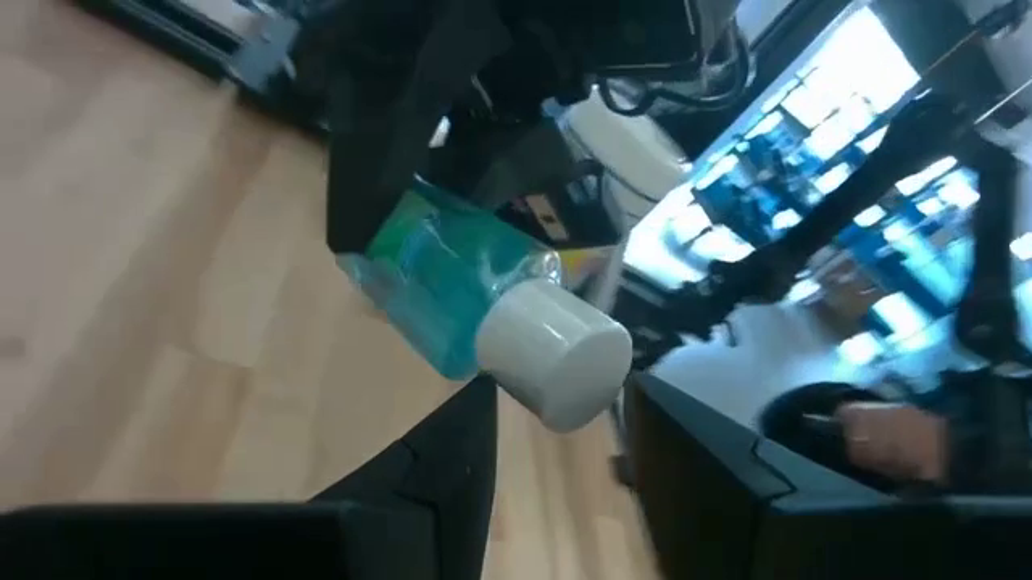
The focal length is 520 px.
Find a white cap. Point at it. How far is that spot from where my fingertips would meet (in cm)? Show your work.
Where the fingertips would meet: at (567, 386), depth ~ 11.0 cm
White cap: at (557, 353), depth ~ 10.1 cm
Forward = object depth - fingertip depth = 10.1 - 11.0 = -0.9 cm
Right of the fingertips ~ -0.3 cm
Down from the fingertips ~ -0.8 cm
Total distance = sqrt(forward**2 + right**2 + down**2) = sqrt((-0.9)**2 + (-0.3)**2 + (-0.8)**2) = 1.2 cm
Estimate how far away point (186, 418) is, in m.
0.266
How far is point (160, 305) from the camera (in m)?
0.298
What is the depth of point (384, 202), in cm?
13.6
